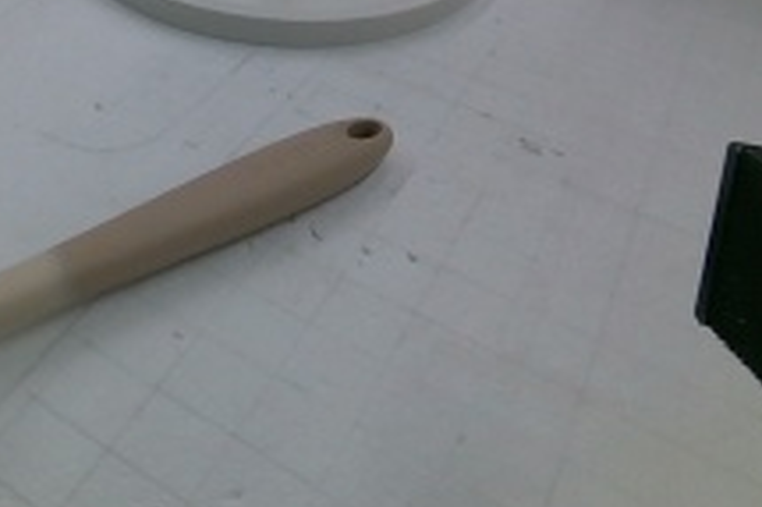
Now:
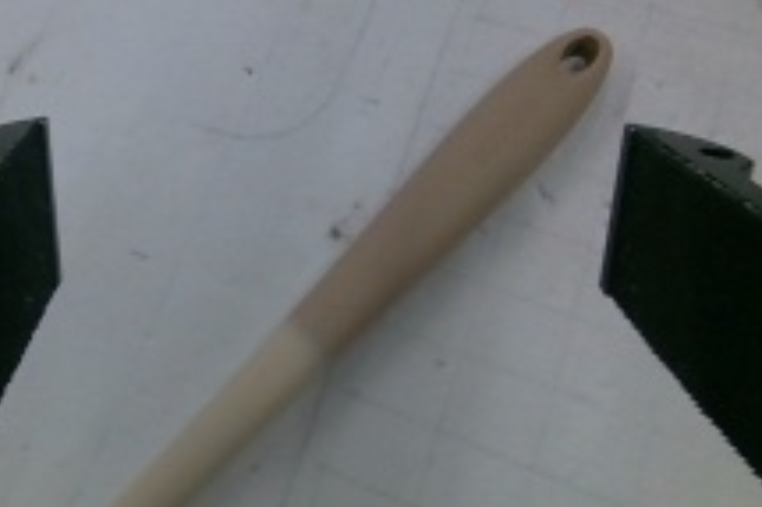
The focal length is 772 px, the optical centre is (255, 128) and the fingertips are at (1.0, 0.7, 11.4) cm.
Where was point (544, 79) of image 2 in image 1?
[328, 138]
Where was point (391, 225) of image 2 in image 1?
[168, 204]
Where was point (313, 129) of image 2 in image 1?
[135, 152]
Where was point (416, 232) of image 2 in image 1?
[187, 212]
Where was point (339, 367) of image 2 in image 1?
[84, 319]
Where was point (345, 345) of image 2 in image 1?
[96, 300]
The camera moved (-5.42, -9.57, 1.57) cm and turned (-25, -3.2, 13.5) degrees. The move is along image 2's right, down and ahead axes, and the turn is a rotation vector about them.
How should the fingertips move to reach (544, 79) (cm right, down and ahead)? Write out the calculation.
In image 1: (328, 138)
Lens distortion: small
Corrected for the turn = (328, 138) rotated by (25, 3.2, -13.5) degrees = (339, -244)
Shift in y = -244 - 79 = -323 px
Pixels from centre = -244 - 128 = -372 px
Depth = (focal length * move down - pixels from centre * move ahead) / shift = (772 * (-9.57) - (-372) * 1.57) / (-323) = (-7388.04 - (-584.04)) / (-323) = -6804 / (-323) = 21.1 cm
Right of the camera = (x - centre x) * depth / focal length = (544 - 255) * 21.1 / 772 = 7.9 cm
Down from the camera = (y - centre y) * depth / focal length = (79 - 128) * 21.1 / 772 = -1.3 cm
From the fingertips = (right, down, depth) - fingertips = (7.9, -1.3, 21.1) - (1.0, 0.7, 11.4) = (6.9, -2.0, 9.7) cm
If I closed now, would that point be between the fingertips? no
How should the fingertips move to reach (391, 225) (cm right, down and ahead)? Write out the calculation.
In image 1: (168, 204)
Lens distortion: small
Corrected for the turn = (168, 204) rotated by (25, 3.2, -13.5) degrees = (188, -125)
Shift in y = -125 - 225 = -350 px
Pixels from centre = -125 - 128 = -253 px
Depth = (focal length * move down - pixels from centre * move ahead) / shift = (772 * (-9.57) - (-253) * 1.57) / (-350) = (-7388.04 - (-397.21)) / (-350) = -6990.83 / (-350) = 20.0 cm
Right of the camera = (x - centre x) * depth / focal length = (391 - 255) * 20.0 / 772 = 3.5 cm
Down from the camera = (y - centre y) * depth / focal length = (225 - 128) * 20.0 / 772 = 2.5 cm
From the fingertips = (right, down, depth) - fingertips = (3.5, 2.5, 20.0) - (1.0, 0.7, 11.4) = (2.5, 1.8, 8.6) cm
If I closed now, would that point be between the fingertips? no
